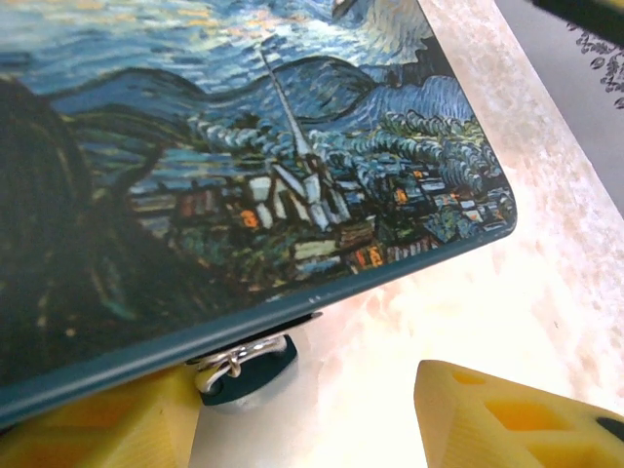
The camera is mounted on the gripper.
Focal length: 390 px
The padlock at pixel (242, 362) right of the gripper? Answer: no
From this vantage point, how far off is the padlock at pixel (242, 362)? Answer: 0.090 metres
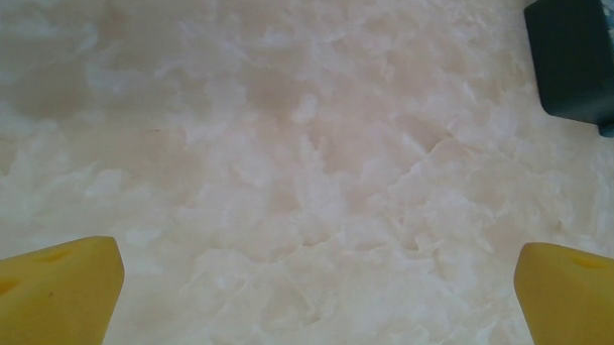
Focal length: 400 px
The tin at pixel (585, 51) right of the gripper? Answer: yes
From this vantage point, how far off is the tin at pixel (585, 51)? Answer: 0.345 metres
